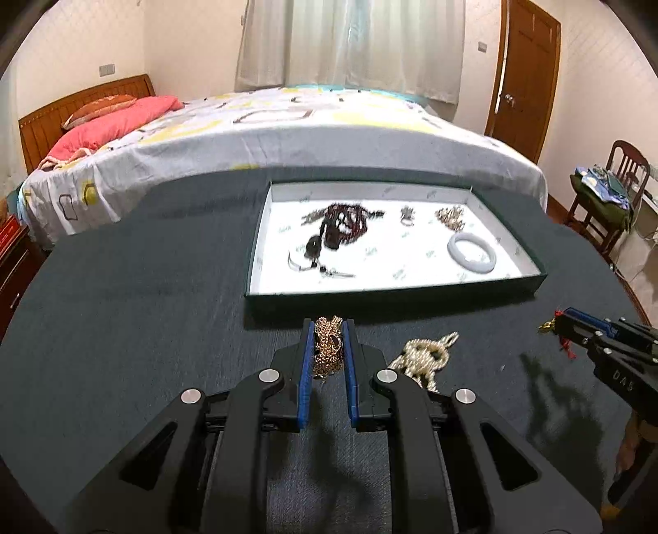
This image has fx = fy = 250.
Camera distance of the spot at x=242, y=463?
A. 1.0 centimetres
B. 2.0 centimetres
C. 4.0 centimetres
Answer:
C
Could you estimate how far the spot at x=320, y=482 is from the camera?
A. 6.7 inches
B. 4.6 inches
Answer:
B
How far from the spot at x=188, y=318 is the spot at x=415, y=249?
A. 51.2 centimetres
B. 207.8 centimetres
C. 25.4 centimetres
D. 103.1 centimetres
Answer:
C
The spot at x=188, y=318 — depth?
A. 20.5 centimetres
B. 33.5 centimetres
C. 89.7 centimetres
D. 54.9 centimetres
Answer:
A
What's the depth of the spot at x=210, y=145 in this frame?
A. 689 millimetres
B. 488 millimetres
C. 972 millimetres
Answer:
B
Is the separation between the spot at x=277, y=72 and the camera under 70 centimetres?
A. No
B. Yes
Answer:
A
